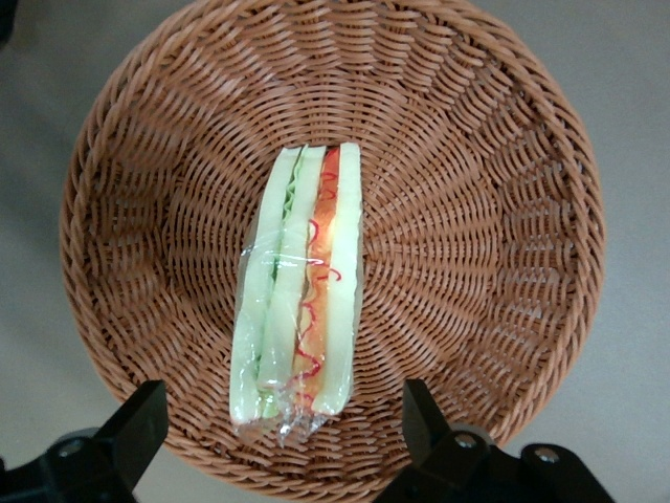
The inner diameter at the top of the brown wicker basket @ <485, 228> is 27.4 cm.
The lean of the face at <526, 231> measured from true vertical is 29 degrees.
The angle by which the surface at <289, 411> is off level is 10 degrees.
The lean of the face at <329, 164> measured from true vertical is 46 degrees.
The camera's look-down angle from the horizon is 81 degrees.
